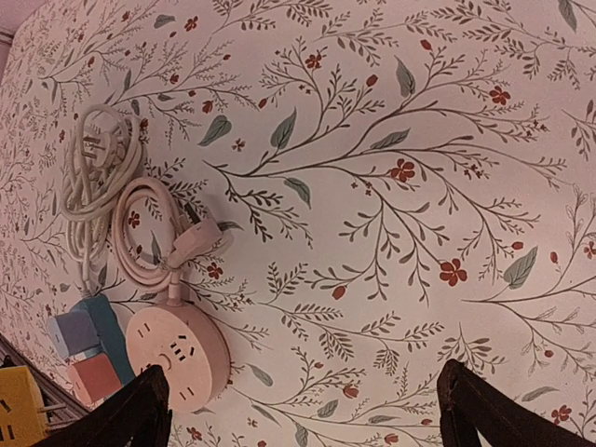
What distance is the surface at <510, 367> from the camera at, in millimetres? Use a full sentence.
The surface at <510, 367> sits 177 millimetres from the camera.
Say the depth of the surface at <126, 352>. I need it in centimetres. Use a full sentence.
The surface at <126, 352> has a depth from the camera of 28.3 centimetres.
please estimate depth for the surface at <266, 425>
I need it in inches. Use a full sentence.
The surface at <266, 425> appears at a camera distance of 9.4 inches.
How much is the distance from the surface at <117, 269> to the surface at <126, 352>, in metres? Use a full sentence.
The segment joining the surface at <117, 269> and the surface at <126, 352> has a length of 0.089 metres.
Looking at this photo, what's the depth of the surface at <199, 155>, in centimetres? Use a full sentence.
The depth of the surface at <199, 155> is 25.4 centimetres.
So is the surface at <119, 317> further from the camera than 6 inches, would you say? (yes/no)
Yes
